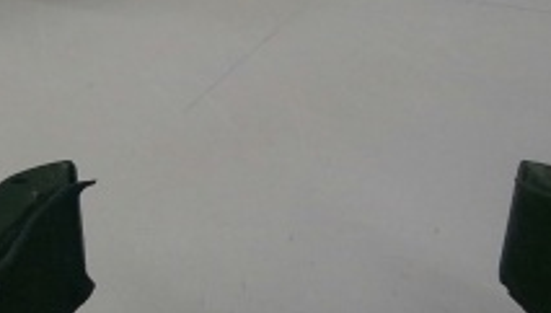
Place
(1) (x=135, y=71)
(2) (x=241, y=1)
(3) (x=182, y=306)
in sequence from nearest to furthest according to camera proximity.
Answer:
(3) (x=182, y=306)
(1) (x=135, y=71)
(2) (x=241, y=1)

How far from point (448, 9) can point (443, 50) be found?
40 mm

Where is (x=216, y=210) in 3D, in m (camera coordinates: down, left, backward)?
(0.019, 0.021, -0.192)

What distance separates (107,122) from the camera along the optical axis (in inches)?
9.38

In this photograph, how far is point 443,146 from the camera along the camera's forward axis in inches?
8.14

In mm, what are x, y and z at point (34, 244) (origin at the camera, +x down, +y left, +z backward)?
(12, 34, -76)

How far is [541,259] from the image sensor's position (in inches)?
3.75

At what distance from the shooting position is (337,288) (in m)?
0.164

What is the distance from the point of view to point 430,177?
19.5cm

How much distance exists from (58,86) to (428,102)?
0.553 feet

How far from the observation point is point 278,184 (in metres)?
0.199

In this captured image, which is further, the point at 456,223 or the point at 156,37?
the point at 156,37

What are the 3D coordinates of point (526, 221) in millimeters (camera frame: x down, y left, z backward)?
(11, -43, -99)

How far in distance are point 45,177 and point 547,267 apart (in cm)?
8.3

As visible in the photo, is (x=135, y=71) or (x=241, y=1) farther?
(x=241, y=1)

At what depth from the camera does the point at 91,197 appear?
203 mm

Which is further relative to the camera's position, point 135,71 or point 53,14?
point 53,14

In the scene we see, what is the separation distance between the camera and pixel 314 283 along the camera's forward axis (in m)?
0.166

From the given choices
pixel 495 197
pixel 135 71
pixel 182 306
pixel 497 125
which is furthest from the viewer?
pixel 135 71

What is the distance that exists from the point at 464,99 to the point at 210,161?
10.2 centimetres

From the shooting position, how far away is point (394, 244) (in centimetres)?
17.5

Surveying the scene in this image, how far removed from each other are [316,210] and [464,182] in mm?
51

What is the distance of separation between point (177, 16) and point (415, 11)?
0.408 feet
